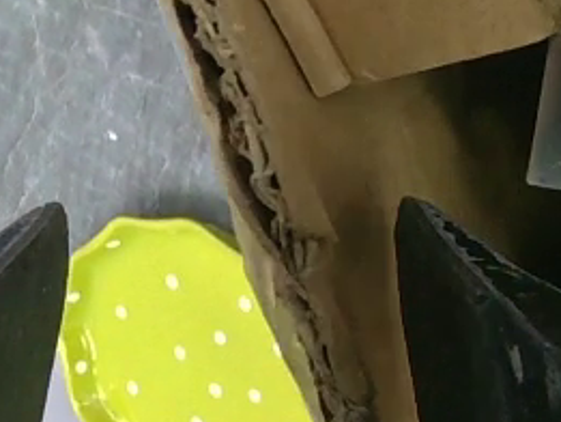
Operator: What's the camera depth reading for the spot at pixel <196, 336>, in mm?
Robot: Approx. 472mm
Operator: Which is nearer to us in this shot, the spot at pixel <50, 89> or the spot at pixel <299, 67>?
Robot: The spot at pixel <299, 67>
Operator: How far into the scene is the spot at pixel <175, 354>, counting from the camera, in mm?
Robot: Approx. 485mm
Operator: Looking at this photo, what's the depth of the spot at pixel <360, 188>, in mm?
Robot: Approx. 147mm
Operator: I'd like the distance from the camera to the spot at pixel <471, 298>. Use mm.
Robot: Approx. 105mm
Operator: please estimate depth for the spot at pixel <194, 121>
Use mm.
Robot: Approx. 434mm
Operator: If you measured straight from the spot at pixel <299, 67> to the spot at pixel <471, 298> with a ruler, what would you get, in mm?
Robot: Approx. 50mm
